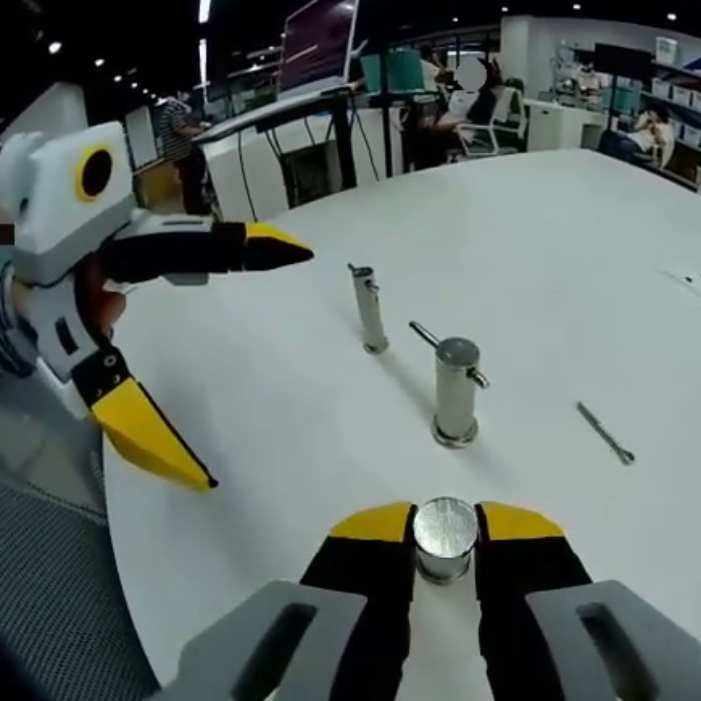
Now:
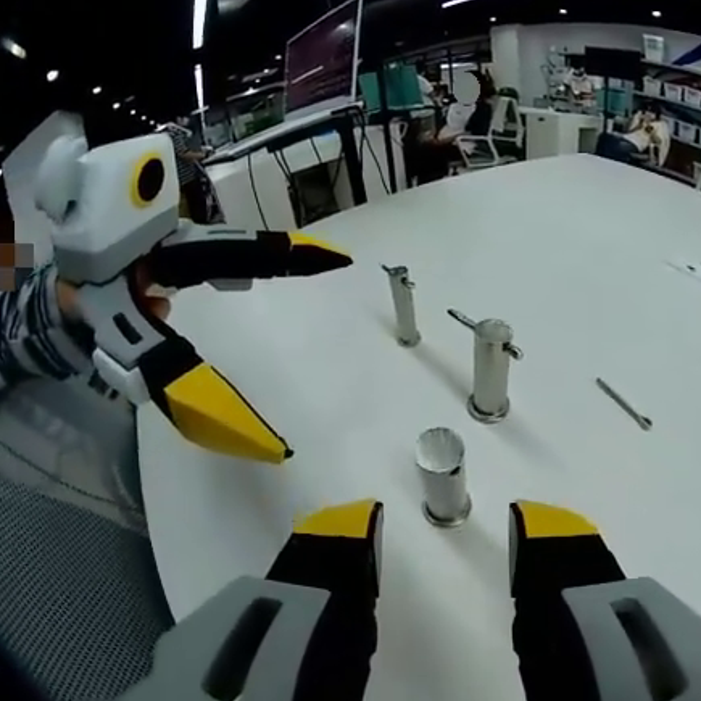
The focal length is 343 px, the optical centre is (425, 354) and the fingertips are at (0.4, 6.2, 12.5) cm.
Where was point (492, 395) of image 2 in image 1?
[457, 418]
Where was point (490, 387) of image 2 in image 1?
[455, 410]
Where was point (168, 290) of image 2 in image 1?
[122, 286]
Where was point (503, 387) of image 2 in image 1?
[469, 411]
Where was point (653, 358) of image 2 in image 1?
[641, 381]
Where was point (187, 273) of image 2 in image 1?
[141, 267]
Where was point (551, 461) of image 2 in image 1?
[523, 491]
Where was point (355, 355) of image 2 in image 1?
[316, 360]
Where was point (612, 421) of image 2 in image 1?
[591, 453]
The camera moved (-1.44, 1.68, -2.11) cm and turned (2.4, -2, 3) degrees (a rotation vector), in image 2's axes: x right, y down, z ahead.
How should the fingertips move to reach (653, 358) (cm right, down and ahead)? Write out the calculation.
Same point in image 1: (641, 381)
Lens distortion: too large to triangulate
Depth ≈ 22.6 cm
Right of the camera ≈ 17.8 cm
Down from the camera ≈ 0.3 cm
Offset = (right, down, depth) - fingertips = (17.8, 0.3, 22.6) - (0.4, 6.2, 12.5) = (17.4, -5.9, 10.1) cm
Between the fingers? no
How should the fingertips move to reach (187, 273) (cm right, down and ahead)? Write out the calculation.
Same point in image 1: (141, 267)
Lens distortion: too large to triangulate
Depth ≈ 16.7 cm
Right of the camera ≈ -14.5 cm
Down from the camera ≈ -4.9 cm
Offset = (right, down, depth) - fingertips = (-14.5, -4.9, 16.7) - (0.4, 6.2, 12.5) = (-14.9, -11.1, 4.2) cm
Between the fingers? no
